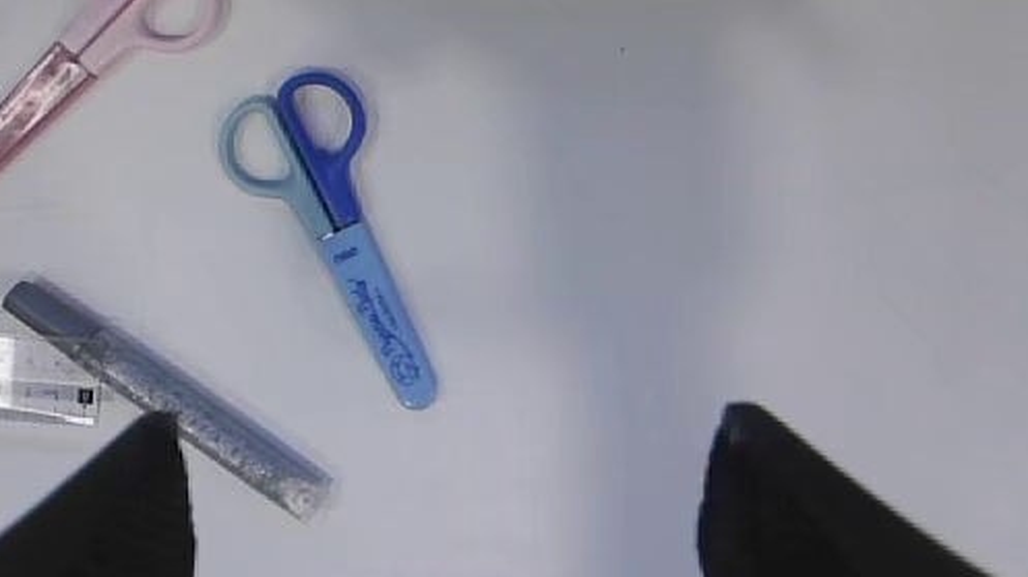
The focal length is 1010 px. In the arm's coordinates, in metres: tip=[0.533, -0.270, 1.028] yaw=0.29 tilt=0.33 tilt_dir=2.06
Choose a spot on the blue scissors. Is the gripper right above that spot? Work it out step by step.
Blue scissors: pixel (338, 224)
Where the gripper would land: (475, 229)
Error right in the picture: about -0.047 m
Error up in the picture: about 0.003 m
Picture right, in the arm's axes = (cos(yaw), sin(yaw)) = (cos(0.29), sin(0.29)) = (0.958, 0.286)
Picture up, in the arm's axes = (-sin(yaw), cos(yaw)) = (-0.286, 0.958)
Move = error right * picture right + error up * picture up = -0.047 * (0.958, 0.286) + 0.003 * (-0.286, 0.958) = (-0.046, -0.011) m
Target = tip + move = (0.533, -0.270) + (-0.046, -0.011) = (0.487, -0.281) m
Distance to move = sqrt((-0.046)^2 + (-0.011)^2) = 0.047 m
Lined up (within 0.02 m)? 0.047 >= 0.02, so no
